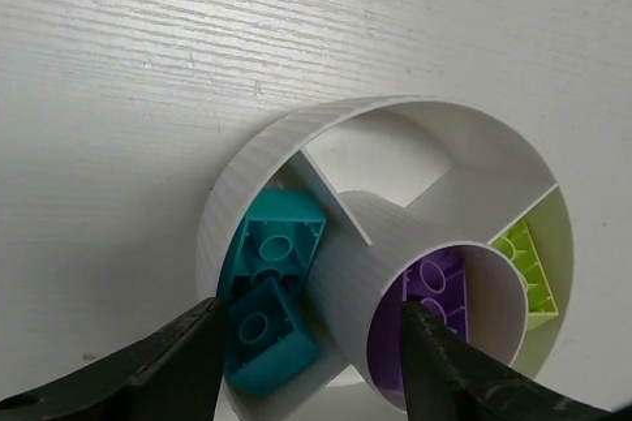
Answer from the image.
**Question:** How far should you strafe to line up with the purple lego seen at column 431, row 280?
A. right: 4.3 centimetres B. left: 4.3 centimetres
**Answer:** A

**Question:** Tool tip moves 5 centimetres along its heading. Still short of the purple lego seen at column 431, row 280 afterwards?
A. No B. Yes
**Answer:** A

